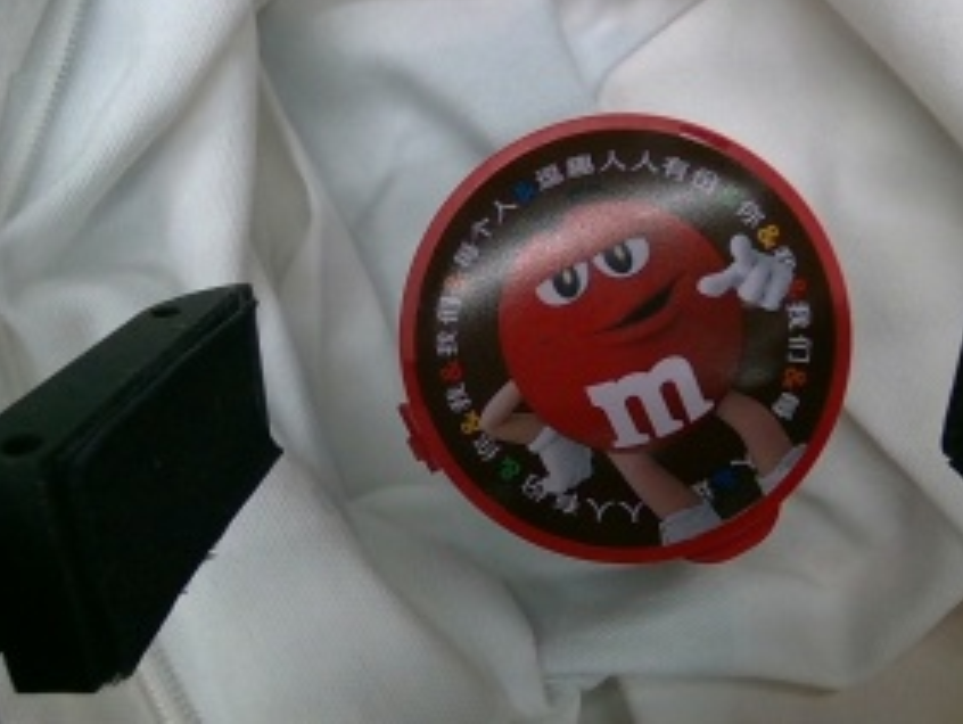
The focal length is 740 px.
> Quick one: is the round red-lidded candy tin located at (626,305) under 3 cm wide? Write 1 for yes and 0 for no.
0
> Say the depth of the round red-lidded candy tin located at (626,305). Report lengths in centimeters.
10.3 cm
